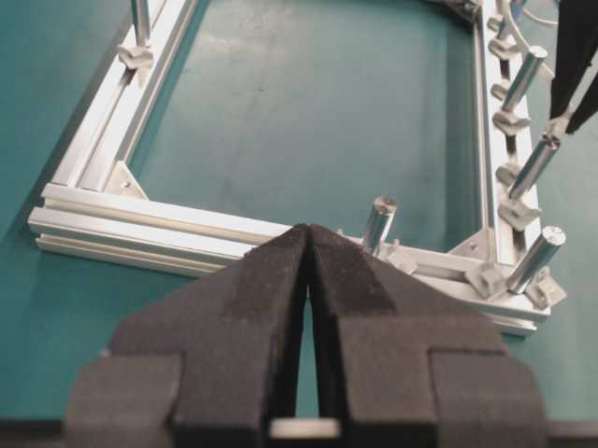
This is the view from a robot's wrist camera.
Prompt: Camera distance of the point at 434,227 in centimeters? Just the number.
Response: 39.6

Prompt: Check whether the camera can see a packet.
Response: no

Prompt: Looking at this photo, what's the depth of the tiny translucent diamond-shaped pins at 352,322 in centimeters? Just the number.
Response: not in the image

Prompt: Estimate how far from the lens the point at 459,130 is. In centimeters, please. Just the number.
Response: 45.3

